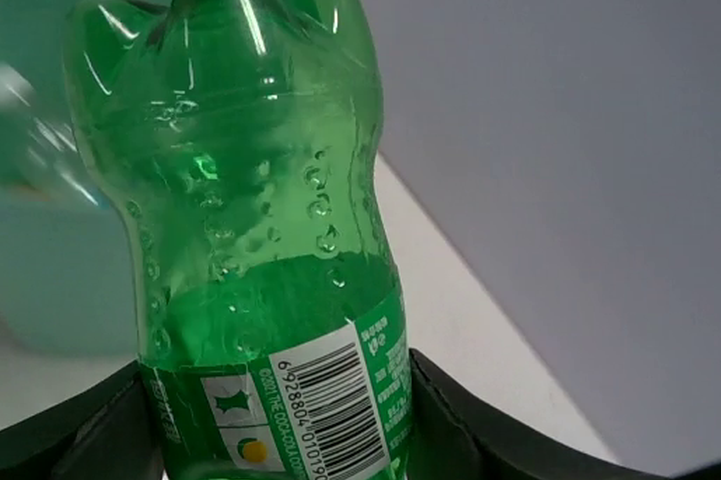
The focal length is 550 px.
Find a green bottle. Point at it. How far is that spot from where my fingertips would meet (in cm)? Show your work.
Where the fingertips would meet: at (287, 360), depth ~ 14.9 cm
Green bottle: at (228, 105), depth ~ 9.6 cm
Forward = object depth - fingertip depth = 9.6 - 14.9 = -5.3 cm
Right of the fingertips ~ -0.8 cm
Down from the fingertips ~ -5.1 cm
Total distance = sqrt(forward**2 + right**2 + down**2) = sqrt((-5.3)**2 + (-0.8)**2 + (-5.1)**2) = 7.4 cm
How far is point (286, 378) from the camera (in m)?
0.101
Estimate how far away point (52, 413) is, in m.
0.096
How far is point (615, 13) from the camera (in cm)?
40.6
